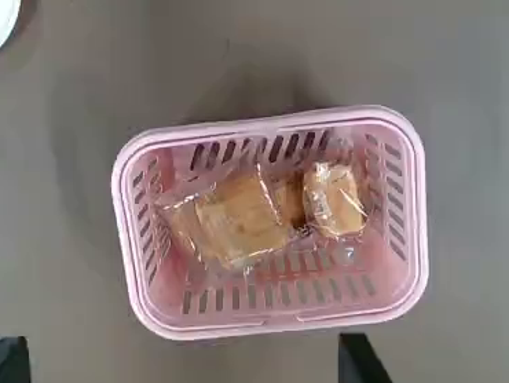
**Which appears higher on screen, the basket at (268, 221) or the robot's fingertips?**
The basket at (268, 221)

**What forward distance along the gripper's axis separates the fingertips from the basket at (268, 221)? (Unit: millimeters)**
338 millimeters

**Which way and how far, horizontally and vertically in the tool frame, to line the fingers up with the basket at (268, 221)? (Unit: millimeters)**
Right 55 millimeters, down 50 millimeters

